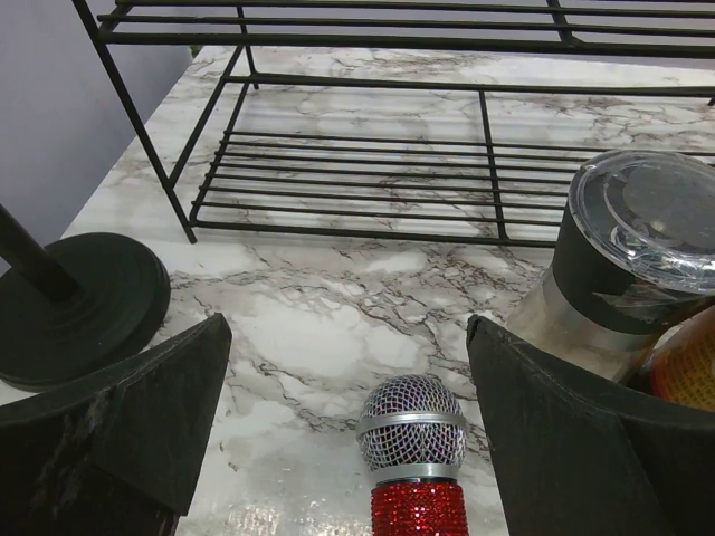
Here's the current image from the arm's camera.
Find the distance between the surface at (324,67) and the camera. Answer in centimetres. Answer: Around 44.7 centimetres.
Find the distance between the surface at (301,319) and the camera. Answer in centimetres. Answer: Around 27.0 centimetres.
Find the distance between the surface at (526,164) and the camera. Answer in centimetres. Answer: Around 35.0 centimetres.
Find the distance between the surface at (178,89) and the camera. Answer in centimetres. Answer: Around 42.6 centimetres.
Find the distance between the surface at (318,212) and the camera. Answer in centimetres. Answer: Around 32.3 centimetres.
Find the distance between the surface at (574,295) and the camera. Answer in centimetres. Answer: Around 16.0 centimetres.
